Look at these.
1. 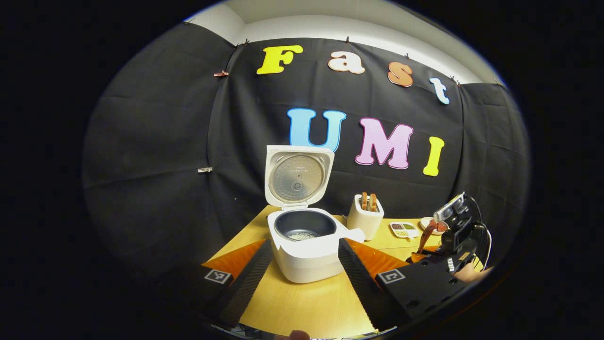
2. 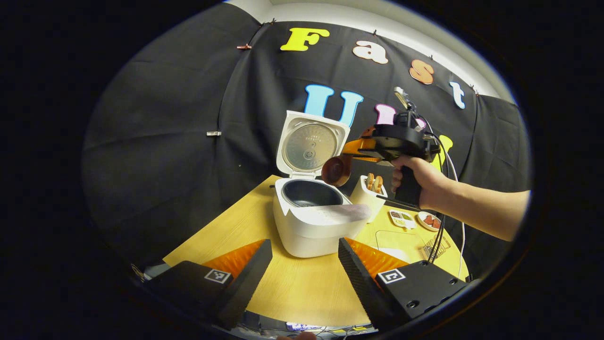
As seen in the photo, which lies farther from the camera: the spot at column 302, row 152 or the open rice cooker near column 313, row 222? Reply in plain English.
Comparing the open rice cooker near column 313, row 222 and the spot at column 302, row 152, the more distant object is the spot at column 302, row 152.

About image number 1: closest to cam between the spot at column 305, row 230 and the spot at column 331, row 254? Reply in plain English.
Depth-wise, of the spot at column 305, row 230 and the spot at column 331, row 254, the nearer is the spot at column 331, row 254.

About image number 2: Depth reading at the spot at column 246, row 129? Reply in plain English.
The camera sees the spot at column 246, row 129 at a depth of 33.3 in.

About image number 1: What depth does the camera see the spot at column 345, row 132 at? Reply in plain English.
The z-distance from the camera to the spot at column 345, row 132 is 31.1 in.

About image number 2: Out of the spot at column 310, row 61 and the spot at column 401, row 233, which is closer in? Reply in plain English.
Of the spot at column 310, row 61 and the spot at column 401, row 233, the lower depth value goes to the spot at column 401, row 233.

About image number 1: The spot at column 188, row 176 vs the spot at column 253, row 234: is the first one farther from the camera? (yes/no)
Yes.

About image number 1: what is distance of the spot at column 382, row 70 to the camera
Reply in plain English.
The spot at column 382, row 70 sits 26.2 in from the camera.

